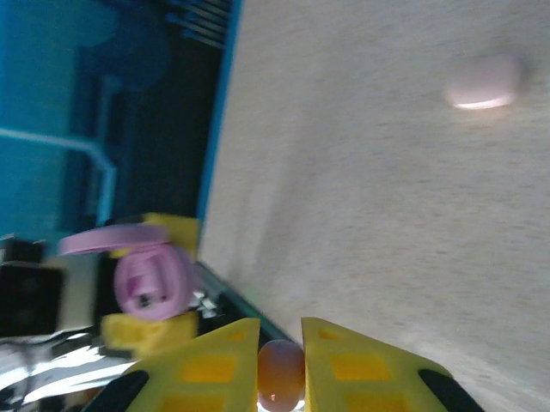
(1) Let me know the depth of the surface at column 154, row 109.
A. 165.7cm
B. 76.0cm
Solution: B
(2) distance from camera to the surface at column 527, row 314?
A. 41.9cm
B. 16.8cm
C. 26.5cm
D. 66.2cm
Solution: C
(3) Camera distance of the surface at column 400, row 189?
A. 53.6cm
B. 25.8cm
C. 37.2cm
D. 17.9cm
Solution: C
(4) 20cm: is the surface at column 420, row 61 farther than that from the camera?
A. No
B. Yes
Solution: B
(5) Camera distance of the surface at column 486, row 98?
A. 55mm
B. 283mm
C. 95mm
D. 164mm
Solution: B
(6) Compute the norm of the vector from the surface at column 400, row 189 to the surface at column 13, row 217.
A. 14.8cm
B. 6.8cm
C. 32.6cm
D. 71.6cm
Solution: D
